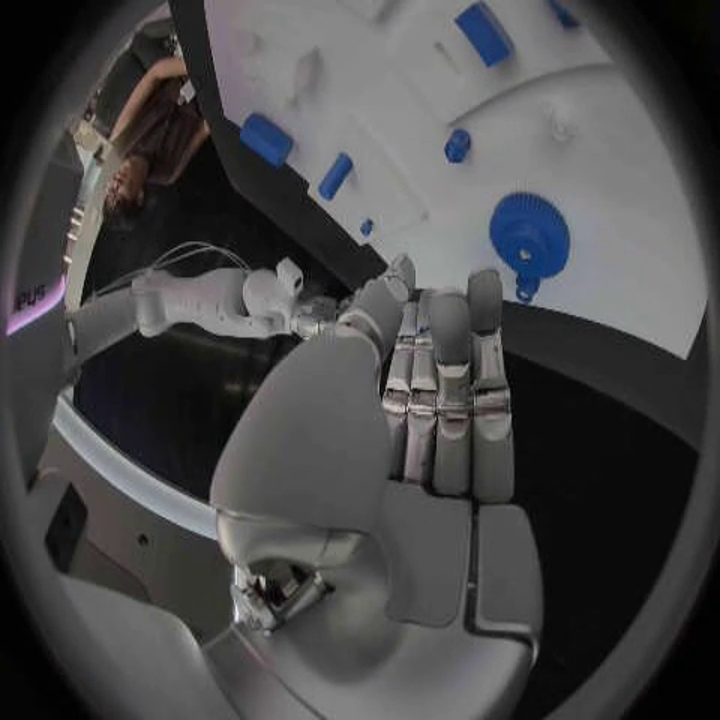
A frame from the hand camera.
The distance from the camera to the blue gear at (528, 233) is 9.3 centimeters.
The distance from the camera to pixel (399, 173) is 14.7 centimeters.
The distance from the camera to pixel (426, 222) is 18.5 centimeters.
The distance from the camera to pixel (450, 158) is 9.6 centimeters.
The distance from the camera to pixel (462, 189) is 12.4 centimeters.
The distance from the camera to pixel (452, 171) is 11.6 centimeters.
